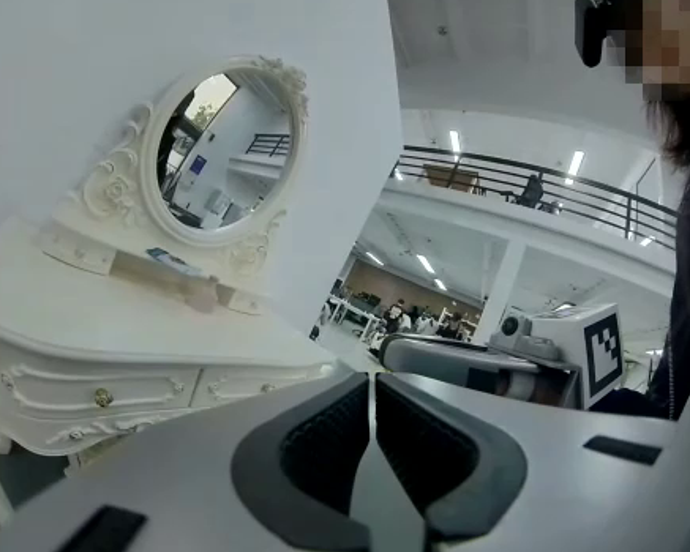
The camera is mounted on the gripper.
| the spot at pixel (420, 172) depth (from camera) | 348 cm |
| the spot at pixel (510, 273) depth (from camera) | 232 cm |
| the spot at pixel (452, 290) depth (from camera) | 505 cm |
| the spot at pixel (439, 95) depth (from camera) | 380 cm |
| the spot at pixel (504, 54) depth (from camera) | 252 cm |
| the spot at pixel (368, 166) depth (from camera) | 125 cm |
